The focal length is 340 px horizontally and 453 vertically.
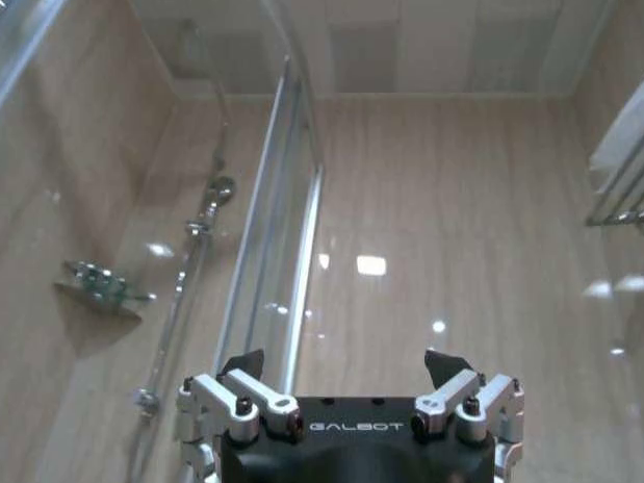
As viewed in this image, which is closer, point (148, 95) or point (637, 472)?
point (637, 472)

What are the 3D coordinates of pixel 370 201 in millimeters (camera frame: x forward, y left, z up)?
(1389, -204, 124)

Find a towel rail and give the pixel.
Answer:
[628, 206]

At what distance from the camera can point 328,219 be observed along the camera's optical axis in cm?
138.3

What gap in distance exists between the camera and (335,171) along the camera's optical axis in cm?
147.3

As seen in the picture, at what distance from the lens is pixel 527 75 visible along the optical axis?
142.9cm

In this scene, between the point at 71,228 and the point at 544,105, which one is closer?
the point at 71,228

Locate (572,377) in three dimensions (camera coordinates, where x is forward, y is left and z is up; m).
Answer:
(1.031, -0.790, -0.320)

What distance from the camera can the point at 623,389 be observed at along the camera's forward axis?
3.275ft

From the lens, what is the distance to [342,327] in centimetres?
120.1

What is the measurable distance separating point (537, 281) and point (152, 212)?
1577 mm

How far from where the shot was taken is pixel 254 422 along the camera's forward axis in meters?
0.131

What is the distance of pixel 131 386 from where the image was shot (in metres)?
1.218

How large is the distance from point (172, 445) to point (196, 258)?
52.9 centimetres

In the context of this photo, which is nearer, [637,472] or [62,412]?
[637,472]

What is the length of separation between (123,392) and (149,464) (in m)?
0.231

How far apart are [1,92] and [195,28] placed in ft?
2.035

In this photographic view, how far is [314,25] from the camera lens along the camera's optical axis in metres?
1.420
